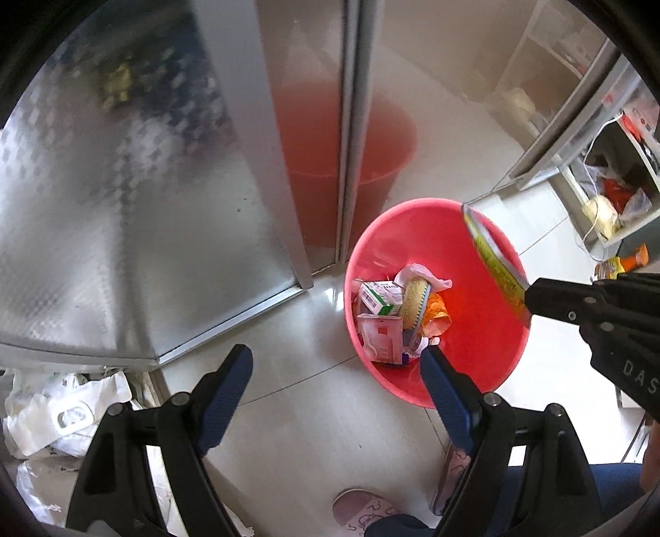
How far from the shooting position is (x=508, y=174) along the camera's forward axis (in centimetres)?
41.4

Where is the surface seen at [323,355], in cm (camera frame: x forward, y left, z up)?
(44.7, 1.8, -14.2)

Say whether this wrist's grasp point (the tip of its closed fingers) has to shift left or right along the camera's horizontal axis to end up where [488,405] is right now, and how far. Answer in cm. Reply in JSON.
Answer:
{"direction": "right", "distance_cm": 4.6}

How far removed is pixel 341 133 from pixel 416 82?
0.215ft

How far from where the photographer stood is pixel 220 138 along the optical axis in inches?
3.82

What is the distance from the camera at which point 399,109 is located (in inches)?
5.77

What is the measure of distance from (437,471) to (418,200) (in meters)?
0.514

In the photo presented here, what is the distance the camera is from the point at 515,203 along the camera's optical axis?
0.548 m

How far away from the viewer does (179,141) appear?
8.7 cm

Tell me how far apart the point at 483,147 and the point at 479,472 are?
0.345 meters

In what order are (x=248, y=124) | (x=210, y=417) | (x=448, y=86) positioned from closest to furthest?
(x=210, y=417) → (x=248, y=124) → (x=448, y=86)

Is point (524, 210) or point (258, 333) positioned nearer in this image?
point (258, 333)

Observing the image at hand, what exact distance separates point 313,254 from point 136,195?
10.06 inches

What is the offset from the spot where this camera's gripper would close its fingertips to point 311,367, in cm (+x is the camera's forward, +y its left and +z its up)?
(31.1, 4.1, -12.8)

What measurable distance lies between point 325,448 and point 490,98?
570 millimetres

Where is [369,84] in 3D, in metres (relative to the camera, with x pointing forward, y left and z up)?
(0.116, -0.021, 0.114)

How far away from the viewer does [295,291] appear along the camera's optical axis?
0.401 meters

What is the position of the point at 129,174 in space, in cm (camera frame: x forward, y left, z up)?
(8.5, 9.8, 5.0)

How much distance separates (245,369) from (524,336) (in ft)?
0.887

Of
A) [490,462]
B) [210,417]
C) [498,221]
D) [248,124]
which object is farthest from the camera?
[498,221]

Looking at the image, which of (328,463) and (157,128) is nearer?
(157,128)

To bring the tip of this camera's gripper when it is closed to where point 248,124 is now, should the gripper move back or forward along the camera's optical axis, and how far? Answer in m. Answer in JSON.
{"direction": "back", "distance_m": 0.032}

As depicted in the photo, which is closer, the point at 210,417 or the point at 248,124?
the point at 210,417

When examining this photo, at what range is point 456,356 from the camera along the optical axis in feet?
1.069

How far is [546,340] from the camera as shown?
0.447 m

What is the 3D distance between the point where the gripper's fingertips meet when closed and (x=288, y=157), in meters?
0.119

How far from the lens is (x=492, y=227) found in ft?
0.759
